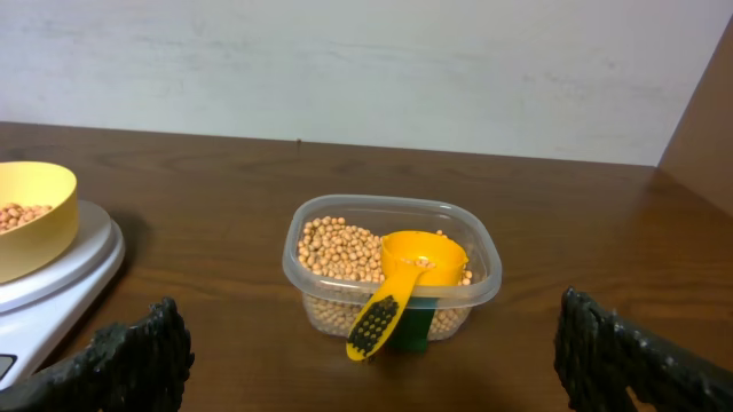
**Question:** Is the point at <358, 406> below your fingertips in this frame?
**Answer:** yes

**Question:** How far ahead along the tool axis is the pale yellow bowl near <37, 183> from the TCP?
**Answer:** about 214 millimeters

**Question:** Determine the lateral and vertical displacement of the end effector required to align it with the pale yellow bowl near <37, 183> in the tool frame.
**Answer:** left: 274 millimeters and down: 41 millimeters

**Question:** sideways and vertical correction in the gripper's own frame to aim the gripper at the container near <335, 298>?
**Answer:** left: 19 millimeters and down: 82 millimeters

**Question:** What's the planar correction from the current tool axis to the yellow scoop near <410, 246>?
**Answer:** right: 38 millimeters and down: 91 millimeters

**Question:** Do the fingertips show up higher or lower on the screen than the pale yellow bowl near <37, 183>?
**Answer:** lower

